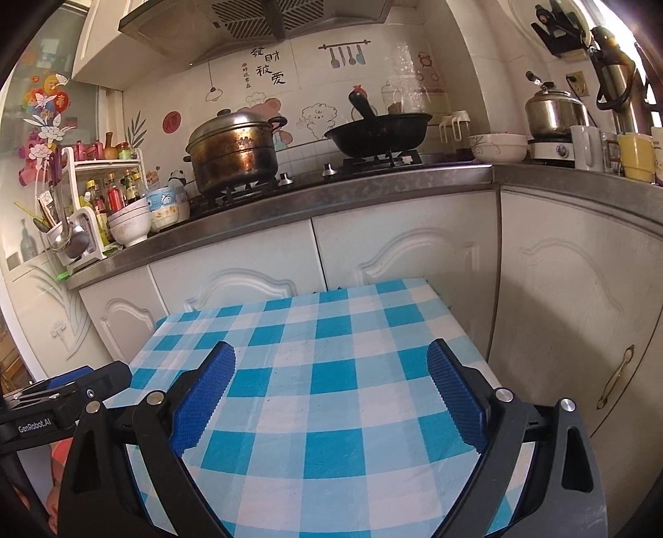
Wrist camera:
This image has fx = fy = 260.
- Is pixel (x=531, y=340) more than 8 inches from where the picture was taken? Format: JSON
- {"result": true}
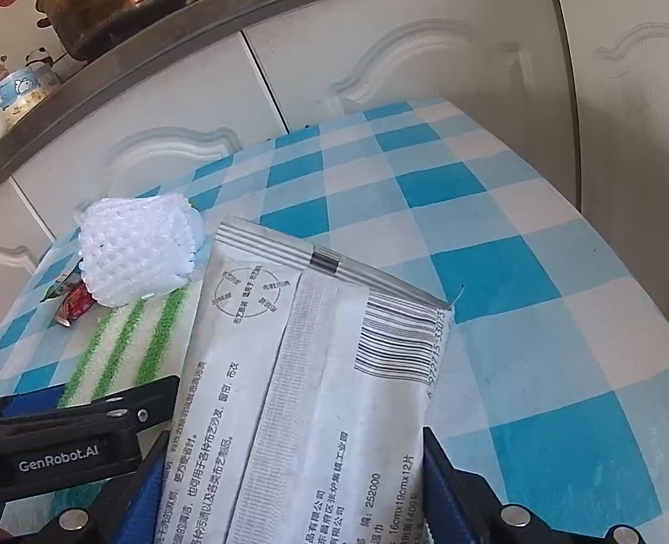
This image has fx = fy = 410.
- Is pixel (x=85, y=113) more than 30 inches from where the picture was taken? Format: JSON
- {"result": false}
